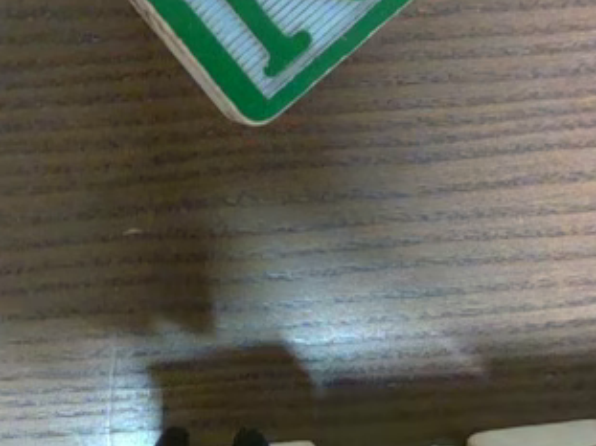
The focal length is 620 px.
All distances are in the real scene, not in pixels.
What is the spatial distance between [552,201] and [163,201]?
7.1 centimetres

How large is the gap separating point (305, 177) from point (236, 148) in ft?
0.04

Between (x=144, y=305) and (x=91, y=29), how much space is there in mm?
49

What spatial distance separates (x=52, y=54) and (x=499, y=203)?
83 millimetres

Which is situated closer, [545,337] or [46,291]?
[46,291]

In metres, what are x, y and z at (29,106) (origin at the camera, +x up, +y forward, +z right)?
(0.020, 0.101, -0.045)

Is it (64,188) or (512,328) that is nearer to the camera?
(64,188)

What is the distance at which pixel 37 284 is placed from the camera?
106 millimetres

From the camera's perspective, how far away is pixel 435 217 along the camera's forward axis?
0.12 metres

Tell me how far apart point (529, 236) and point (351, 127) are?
4.0cm

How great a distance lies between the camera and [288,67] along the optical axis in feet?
0.26

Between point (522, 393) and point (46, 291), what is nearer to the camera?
point (46, 291)

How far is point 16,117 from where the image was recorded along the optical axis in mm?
101

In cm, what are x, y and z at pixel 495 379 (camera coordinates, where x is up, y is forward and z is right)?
(-3.1, 12.7, 3.8)

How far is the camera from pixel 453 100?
115 mm

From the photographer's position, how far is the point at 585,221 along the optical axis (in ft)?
0.41

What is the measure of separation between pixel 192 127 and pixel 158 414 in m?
0.05

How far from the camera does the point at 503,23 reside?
0.11 m

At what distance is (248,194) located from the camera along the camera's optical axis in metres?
0.11

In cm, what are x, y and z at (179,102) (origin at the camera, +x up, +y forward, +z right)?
(2.1, 10.6, -2.1)

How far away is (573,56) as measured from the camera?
0.12m
